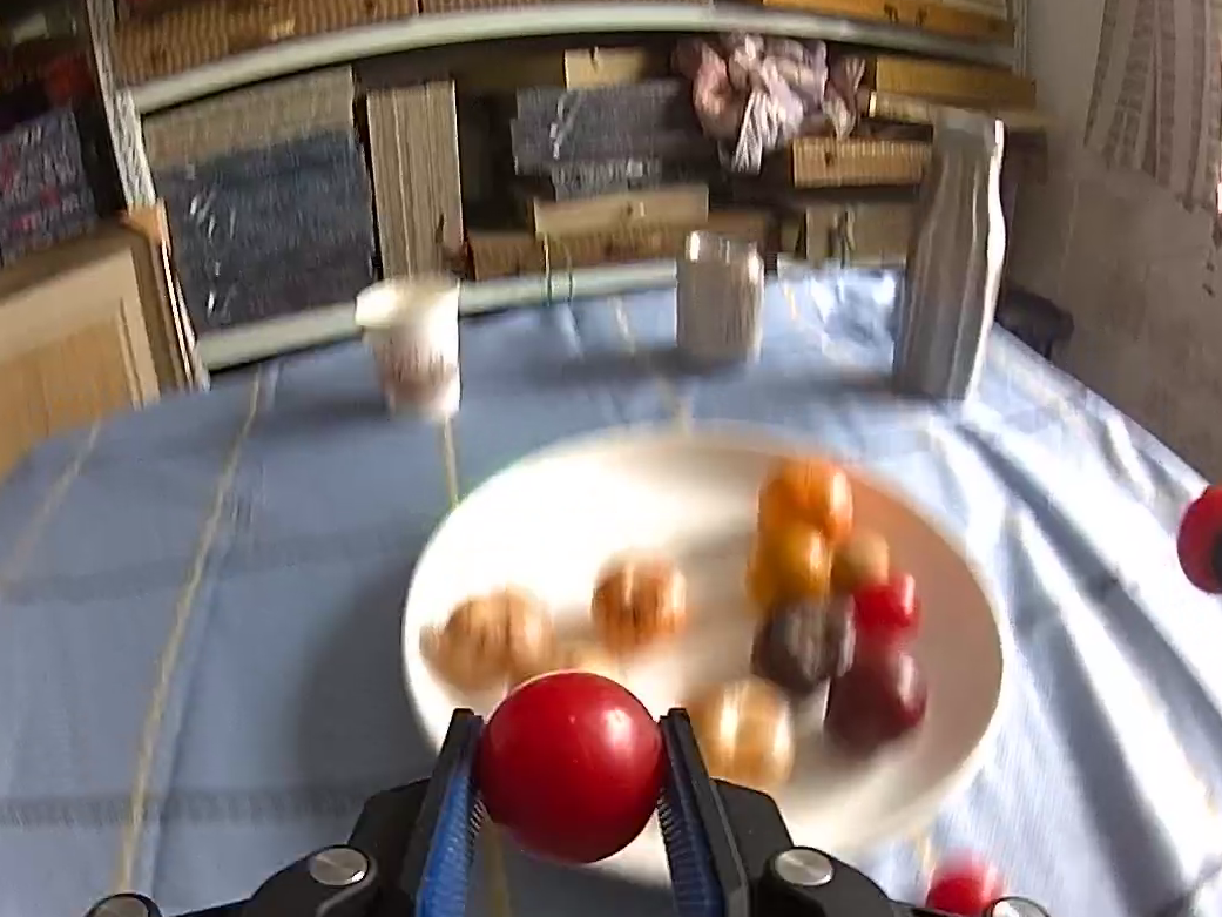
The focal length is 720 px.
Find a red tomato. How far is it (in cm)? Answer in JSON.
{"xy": [567, 768], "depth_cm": 10.0}
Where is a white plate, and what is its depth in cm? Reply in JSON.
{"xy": [548, 519], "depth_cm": 36.3}
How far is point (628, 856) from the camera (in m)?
0.21
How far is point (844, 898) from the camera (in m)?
0.07
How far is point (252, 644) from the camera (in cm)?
33.5
